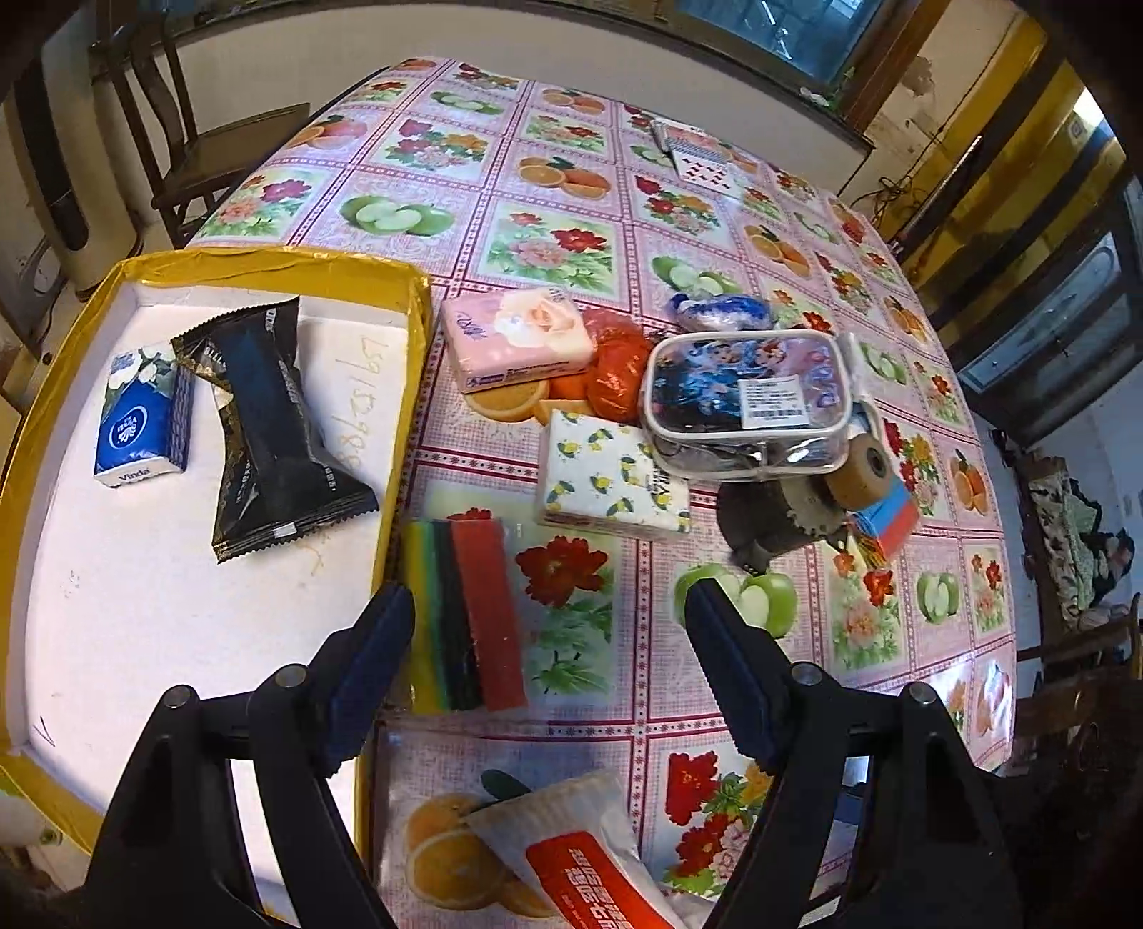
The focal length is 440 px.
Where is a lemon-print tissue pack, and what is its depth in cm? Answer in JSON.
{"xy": [611, 479], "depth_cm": 20.1}
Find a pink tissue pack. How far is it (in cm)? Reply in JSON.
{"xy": [515, 335], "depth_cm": 22.5}
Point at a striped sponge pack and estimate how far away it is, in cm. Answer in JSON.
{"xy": [465, 614], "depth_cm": 16.9}
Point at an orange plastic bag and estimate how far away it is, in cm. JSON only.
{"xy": [614, 372], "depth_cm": 21.8}
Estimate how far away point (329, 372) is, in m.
0.210
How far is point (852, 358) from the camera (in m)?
0.222
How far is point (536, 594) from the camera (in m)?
0.197
